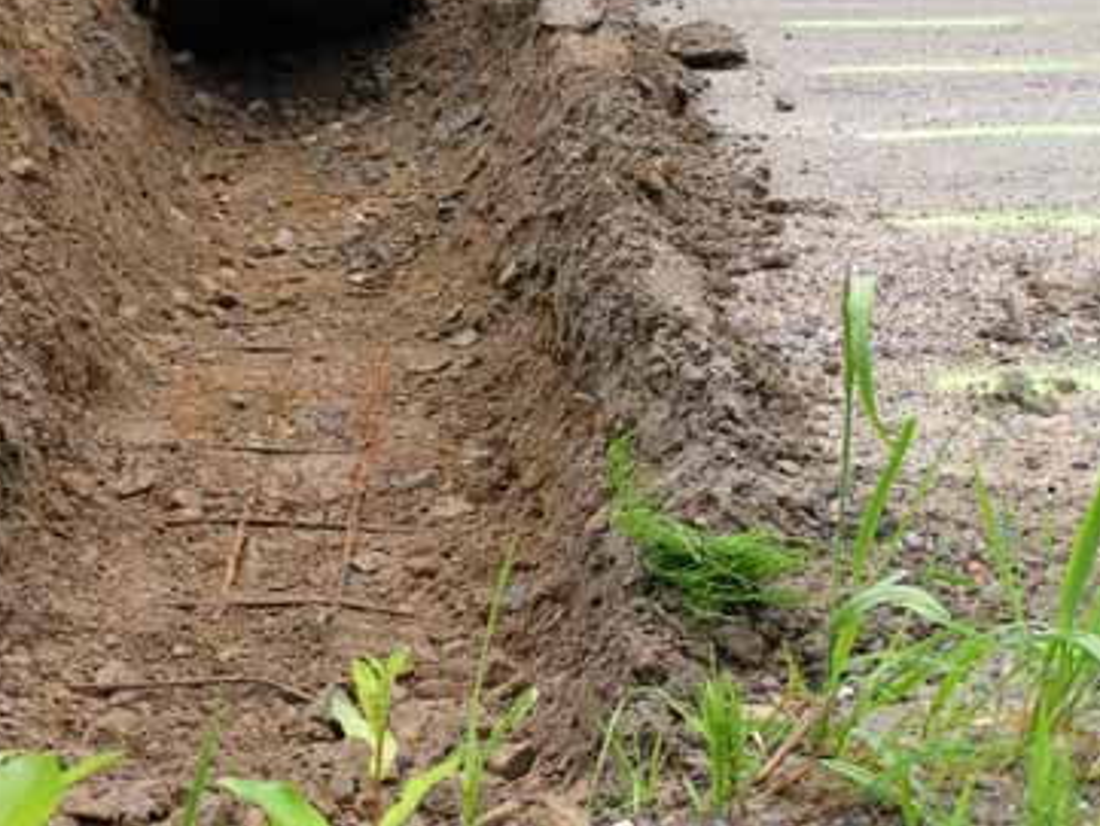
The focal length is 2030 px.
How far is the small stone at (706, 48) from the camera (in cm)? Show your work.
Edge pixels: (666, 46), (745, 46)
Actual span ≈ 16.5 cm
Apparent span = 745 − 666 = 79 px
Depth = focal length × actual span / apparent span = 2030 × 16.5 / 79 = 424.0 cm
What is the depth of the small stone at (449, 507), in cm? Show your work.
Edge pixels: (430, 510), (474, 507)
Actual span ≈ 6.2 cm
Apparent span = √((474 − 430)² + (510 − 507)²) = 44 px
Depth = focal length × actual span / apparent span = 2030 × 6.2 / 44 = 286.0 cm
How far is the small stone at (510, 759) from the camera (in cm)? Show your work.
Edge pixels: (489, 759), (535, 759)
Actual span ≈ 4.6 cm
Apparent span = 535 − 489 = 46 px
Depth = focal length × actual span / apparent span = 2030 × 4.6 / 46 = 203.0 cm
